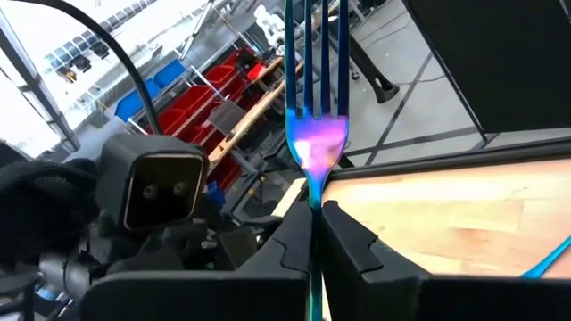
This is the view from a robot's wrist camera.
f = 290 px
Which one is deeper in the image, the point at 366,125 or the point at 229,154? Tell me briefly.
My answer is the point at 229,154.

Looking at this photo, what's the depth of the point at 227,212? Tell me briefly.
7.4 feet from the camera.

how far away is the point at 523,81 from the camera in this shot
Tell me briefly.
4.1 feet.

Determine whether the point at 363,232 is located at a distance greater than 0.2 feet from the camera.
Yes.

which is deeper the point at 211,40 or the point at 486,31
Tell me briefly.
The point at 211,40 sits farther back.

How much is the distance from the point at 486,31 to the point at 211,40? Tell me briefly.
That's roughly 12.4 feet.

